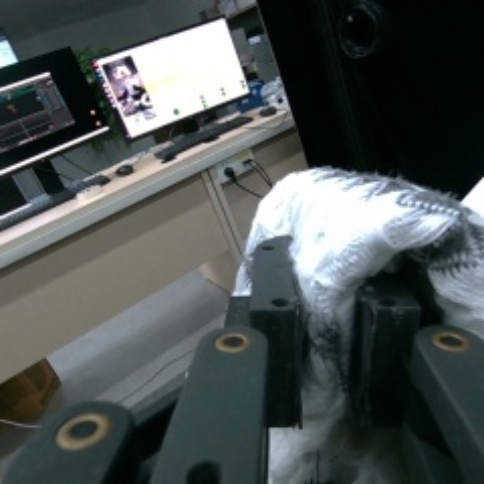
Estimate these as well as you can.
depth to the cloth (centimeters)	8
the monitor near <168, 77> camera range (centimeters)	188
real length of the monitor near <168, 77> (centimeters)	59
